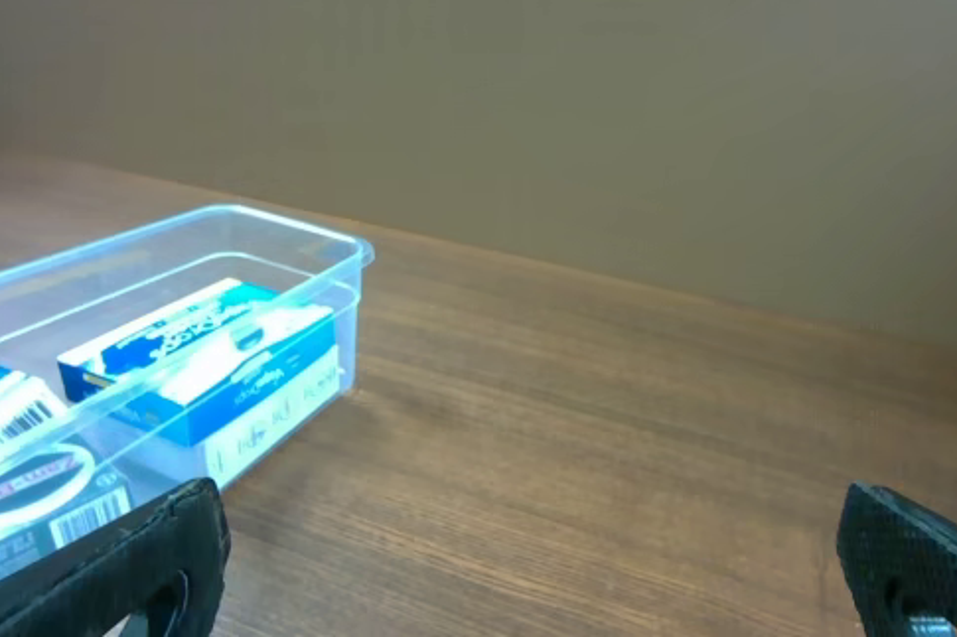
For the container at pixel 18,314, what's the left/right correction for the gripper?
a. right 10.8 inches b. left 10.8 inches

b

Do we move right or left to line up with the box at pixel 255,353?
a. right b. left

b

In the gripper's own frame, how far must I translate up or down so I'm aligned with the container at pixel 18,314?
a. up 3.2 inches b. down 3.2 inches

b

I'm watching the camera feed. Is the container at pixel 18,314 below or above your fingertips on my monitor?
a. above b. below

a

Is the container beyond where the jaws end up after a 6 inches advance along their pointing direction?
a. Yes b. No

a

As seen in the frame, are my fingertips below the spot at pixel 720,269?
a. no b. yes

b

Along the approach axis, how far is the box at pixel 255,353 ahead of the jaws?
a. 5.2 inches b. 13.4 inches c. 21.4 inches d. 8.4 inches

d

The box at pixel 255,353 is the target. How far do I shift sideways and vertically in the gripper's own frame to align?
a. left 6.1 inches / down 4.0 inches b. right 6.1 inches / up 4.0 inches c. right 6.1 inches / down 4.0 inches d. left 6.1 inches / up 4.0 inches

a

